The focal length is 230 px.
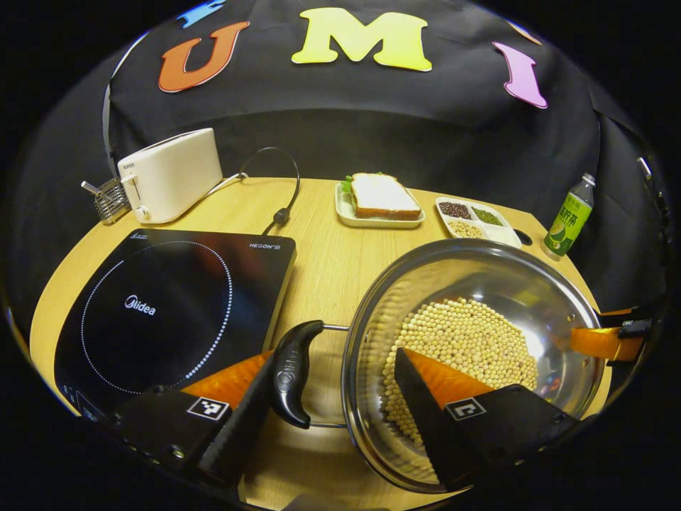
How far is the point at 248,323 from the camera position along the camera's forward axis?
6.06 inches

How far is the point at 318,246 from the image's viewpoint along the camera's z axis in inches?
12.27

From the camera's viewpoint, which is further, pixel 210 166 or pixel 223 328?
pixel 210 166

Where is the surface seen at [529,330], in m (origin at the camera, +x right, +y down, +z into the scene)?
(0.214, 0.096, 0.177)

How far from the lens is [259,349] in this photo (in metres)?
0.139

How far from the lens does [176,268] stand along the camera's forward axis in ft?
0.614

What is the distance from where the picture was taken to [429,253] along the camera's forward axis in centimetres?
19.1

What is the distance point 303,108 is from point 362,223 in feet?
1.241

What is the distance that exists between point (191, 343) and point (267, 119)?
0.566 metres

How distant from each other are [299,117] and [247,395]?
591 millimetres

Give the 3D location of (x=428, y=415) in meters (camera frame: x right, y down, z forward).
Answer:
(0.042, 0.088, 0.077)

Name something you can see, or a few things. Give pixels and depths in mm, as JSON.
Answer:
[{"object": "desk", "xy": [325, 248], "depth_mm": 308}, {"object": "pot", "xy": [471, 355], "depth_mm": 166}, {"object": "small tray", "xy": [379, 223], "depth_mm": 346}, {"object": "induction cooktop", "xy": [172, 312], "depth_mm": 148}]

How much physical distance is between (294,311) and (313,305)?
0.022m

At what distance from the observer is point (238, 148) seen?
504 mm

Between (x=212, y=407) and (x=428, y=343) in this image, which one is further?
(x=428, y=343)

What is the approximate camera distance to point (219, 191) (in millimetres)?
457

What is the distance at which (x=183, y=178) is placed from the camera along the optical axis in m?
0.334

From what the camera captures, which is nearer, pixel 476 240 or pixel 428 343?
pixel 428 343
